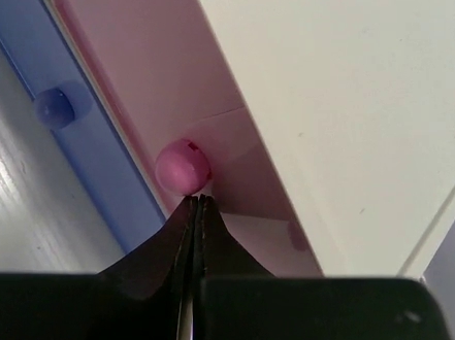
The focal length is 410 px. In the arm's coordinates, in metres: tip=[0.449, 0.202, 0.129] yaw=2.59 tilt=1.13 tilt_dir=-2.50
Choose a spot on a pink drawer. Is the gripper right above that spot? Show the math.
Pink drawer: at (132, 62)
Spot straight below the gripper: (197, 205)
Gap right in the picture ≈ -0.032 m
Gap up in the picture ≈ 0.045 m
Picture right, in the arm's axes = (cos(yaw), sin(yaw)) = (cos(2.59), sin(2.59)) = (-0.852, 0.524)
Picture up, in the arm's axes = (-sin(yaw), cos(yaw)) = (-0.524, -0.852)
Move = gap right · picture right + gap up · picture up = -0.032 · (-0.852, 0.524) + 0.045 · (-0.524, -0.852) = (0.004, -0.055) m
Target = tip + move = (0.449, 0.202) + (0.004, -0.055) = (0.453, 0.147) m
Length of the move = √(0.004² + (-0.055)²) = 0.055 m
Lined up (within 0.02 m)? 0.055 ≥ 0.02, so no
